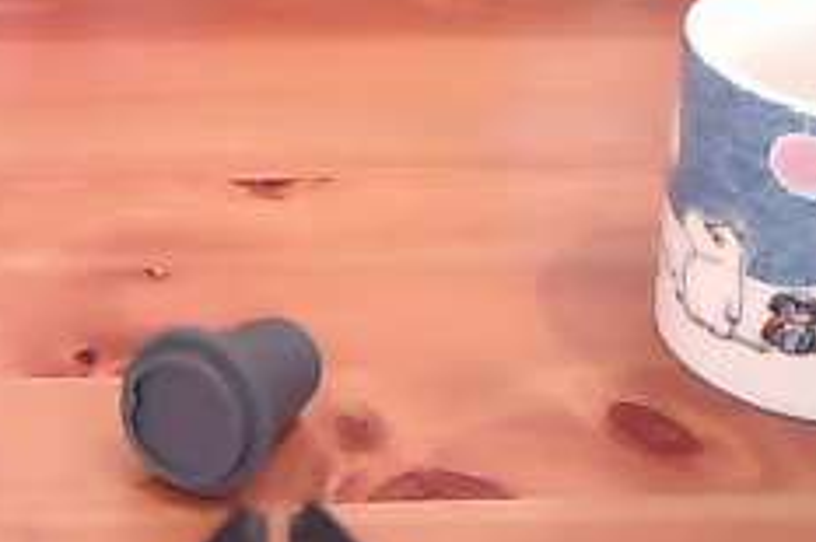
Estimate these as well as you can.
### Suppose the grey coffee capsule at (225,403) moved straight down the image without any sideways drift. Would it end up in the left half of the frame?
A: yes
B: no
A

### Is the pixel column number of the grey coffee capsule at (225,403) higher than that of the image's centre column?
A: yes
B: no
B

